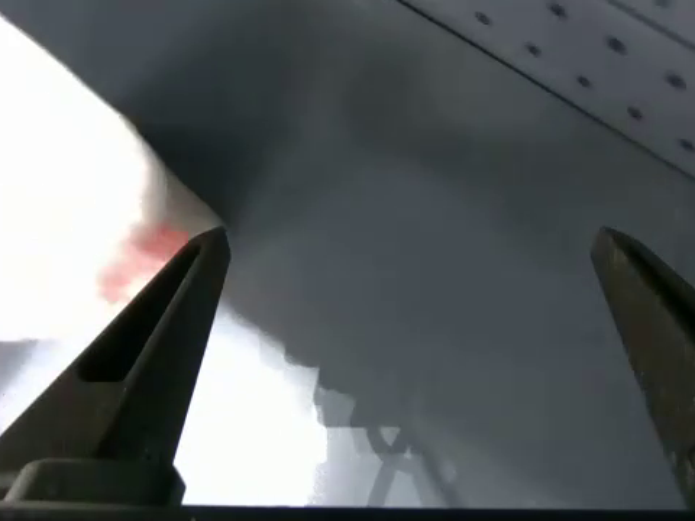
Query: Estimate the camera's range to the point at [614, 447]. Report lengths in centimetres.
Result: 18.3 cm.
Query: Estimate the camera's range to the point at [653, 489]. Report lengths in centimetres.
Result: 18.1 cm.
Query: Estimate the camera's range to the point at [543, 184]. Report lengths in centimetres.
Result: 20.2 cm.
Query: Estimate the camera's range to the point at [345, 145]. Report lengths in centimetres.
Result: 20.7 cm.
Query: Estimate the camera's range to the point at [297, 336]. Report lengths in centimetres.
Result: 19.2 cm.
